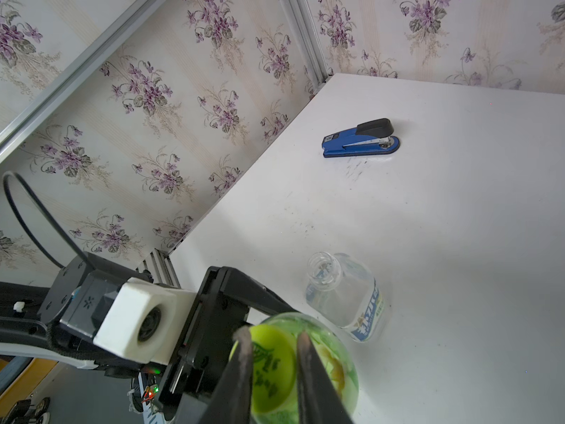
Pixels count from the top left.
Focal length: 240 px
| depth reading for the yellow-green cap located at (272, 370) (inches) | 3.7 |
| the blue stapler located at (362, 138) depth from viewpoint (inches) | 19.1 |
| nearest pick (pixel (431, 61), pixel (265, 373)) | pixel (265, 373) |
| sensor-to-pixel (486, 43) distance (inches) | 17.3 |
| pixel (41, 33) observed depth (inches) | 15.8 |
